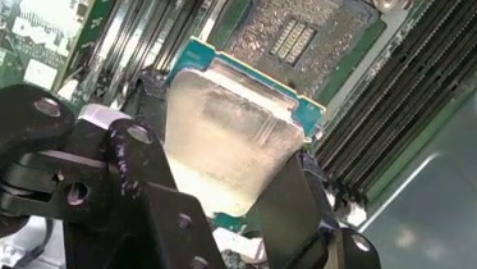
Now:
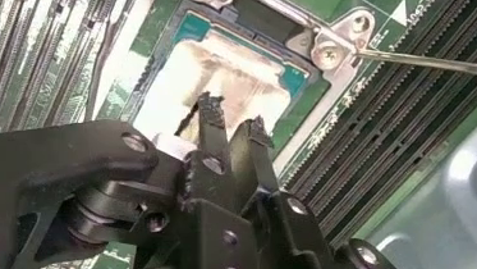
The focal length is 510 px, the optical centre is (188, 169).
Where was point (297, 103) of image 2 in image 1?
[359, 41]
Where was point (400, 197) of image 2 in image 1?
[440, 123]
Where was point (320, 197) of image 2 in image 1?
[374, 121]
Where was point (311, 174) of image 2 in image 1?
[367, 102]
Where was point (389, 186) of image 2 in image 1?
[430, 112]
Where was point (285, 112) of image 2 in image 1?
[350, 48]
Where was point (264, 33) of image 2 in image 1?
out of view
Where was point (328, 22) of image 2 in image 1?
out of view
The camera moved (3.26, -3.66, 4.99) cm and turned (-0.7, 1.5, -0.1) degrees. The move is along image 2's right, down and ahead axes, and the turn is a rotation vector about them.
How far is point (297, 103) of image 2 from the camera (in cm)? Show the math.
Match in image 1: (359, 41)
Lens distortion: small
Without the rotation = (359, 41) rotated by (0.7, -1.5, 0.1) degrees = (345, 36)
Shift in y = 36 - 103 = -67 px
Pixels from centre = 36 - 169 = -133 px
Depth = (focal length * move down - pixels from centre * move ahead) / shift = (510 * (-3.66) - (-133) * 4.99) / (-67) = (-1866.6 - (-663.67)) / (-67) = -1202.93 / (-67) = 18.0 cm
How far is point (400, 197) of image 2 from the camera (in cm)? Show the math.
Match in image 1: (440, 123)
Lens distortion: small
Without the rotation = (440, 123) rotated by (0.7, -1.5, 0.1) degrees = (424, 118)
Shift in y = 118 - 197 = -79 px
Pixels from centre = 118 - 169 = -51 px
Depth = (focal length * move down - pixels from centre * move ahead) / shift = (510 * (-3.66) - (-51) * 4.99) / (-79) = (-1866.6 - (-254.49)) / (-79) = -1612.11 / (-79) = 20.4 cm
